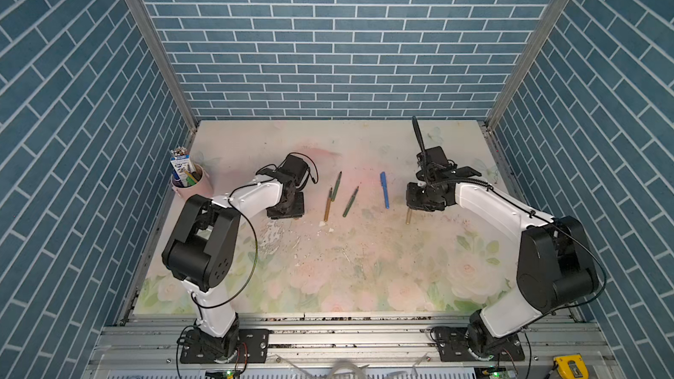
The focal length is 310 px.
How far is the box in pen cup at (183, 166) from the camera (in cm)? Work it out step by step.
Endpoints: (176, 147), (190, 185)
Actual span ≈ 11.6 cm
Span in pixels = √((190 - 176)² + (185 - 147)²) = 40 px
Distance = focal length × actual span / span in pixels = 310 × 11.6 / 40 = 89.9 cm
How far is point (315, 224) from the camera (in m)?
0.97
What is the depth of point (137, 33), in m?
0.93
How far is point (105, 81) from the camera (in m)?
0.79
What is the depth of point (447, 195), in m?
0.67
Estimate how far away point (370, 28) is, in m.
0.97
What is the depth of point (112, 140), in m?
0.80
